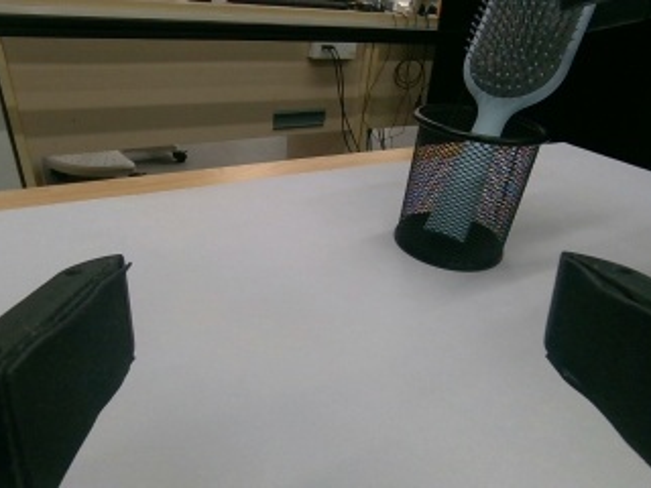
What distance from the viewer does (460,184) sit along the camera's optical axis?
0.966 feet

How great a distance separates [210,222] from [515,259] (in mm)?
237

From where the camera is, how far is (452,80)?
1452 millimetres

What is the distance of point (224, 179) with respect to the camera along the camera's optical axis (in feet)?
1.554

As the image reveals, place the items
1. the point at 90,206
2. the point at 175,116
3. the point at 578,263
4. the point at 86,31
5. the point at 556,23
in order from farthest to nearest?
the point at 175,116 > the point at 86,31 > the point at 90,206 > the point at 556,23 > the point at 578,263

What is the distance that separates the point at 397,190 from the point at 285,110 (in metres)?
1.199

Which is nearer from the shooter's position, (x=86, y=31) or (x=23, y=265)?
(x=23, y=265)

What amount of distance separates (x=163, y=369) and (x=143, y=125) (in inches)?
51.60

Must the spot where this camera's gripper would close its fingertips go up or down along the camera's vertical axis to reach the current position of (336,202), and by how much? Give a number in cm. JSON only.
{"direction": "up", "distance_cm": 4.6}

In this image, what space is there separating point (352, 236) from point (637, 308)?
277 millimetres

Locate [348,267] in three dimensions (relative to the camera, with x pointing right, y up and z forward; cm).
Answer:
(1.6, -1.6, 31.1)

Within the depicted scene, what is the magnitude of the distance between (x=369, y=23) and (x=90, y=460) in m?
1.481

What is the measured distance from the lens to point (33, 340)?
5.9cm

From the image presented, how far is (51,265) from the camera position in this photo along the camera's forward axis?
273 millimetres

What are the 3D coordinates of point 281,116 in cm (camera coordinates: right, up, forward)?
(-15.6, 44.9, 155.3)

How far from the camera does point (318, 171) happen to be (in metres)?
0.469

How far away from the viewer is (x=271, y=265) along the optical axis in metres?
0.302

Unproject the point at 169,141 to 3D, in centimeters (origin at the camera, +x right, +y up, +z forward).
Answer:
(-51.3, 33.9, 141.9)

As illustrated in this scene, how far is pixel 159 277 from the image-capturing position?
0.903 ft

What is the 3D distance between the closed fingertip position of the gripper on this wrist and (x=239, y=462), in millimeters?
106

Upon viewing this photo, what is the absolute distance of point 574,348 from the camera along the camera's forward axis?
0.288ft

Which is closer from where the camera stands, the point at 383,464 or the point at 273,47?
the point at 383,464

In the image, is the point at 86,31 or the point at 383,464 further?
the point at 86,31

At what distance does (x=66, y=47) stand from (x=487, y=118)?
121.6cm

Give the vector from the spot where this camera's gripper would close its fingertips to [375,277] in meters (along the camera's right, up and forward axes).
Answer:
(0.032, -0.015, 0.189)

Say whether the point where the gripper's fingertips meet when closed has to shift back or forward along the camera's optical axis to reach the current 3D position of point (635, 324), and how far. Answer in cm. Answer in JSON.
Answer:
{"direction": "back", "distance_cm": 3.9}

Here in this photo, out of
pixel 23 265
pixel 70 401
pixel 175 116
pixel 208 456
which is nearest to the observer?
pixel 70 401
